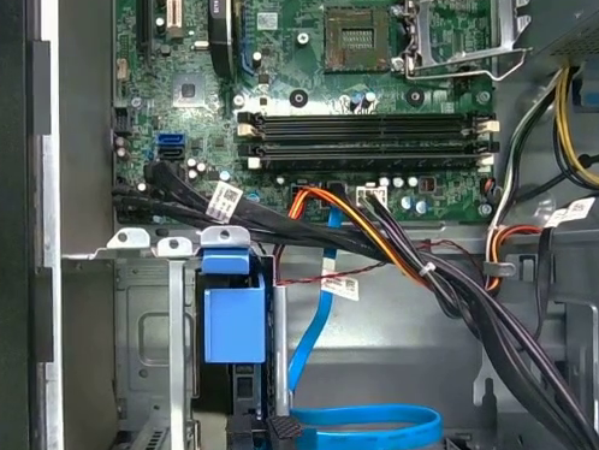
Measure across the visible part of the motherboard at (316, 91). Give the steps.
Physical size ≈ 24.4 cm
Edge pixels: (116, 91), (492, 91)
Apparent size = 492 − 116 = 376 px
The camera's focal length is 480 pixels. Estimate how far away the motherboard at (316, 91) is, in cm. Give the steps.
Distance from the camera = focal length × physical size ÷ apparent size = 480 × 24.4 ÷ 376 = 31.1 cm
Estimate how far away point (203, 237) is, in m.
0.168
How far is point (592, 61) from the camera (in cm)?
28.5
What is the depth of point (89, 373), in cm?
25.8
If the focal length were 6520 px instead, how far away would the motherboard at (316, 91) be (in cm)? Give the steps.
Distance from the camera = focal length × physical size ÷ apparent size = 6520 × 24.4 ÷ 376 = 423.1 cm
